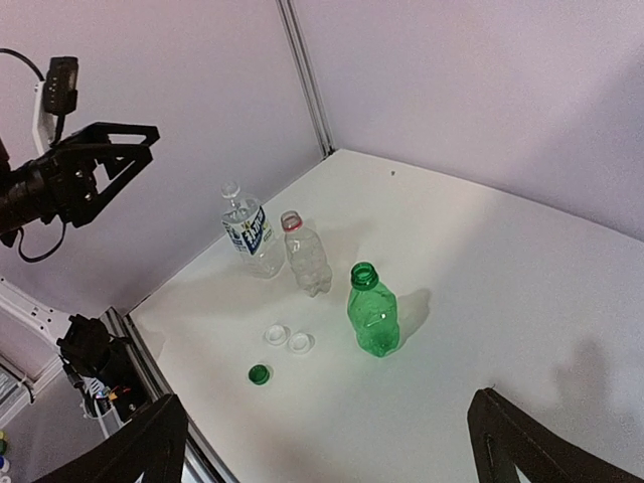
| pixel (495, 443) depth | 7.6 centimeters. |
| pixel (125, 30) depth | 50.9 centimeters. |
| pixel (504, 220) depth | 58.5 centimeters. |
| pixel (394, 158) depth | 83.8 centimeters. |
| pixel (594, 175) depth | 47.7 centimeters. |
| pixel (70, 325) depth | 43.4 centimeters. |
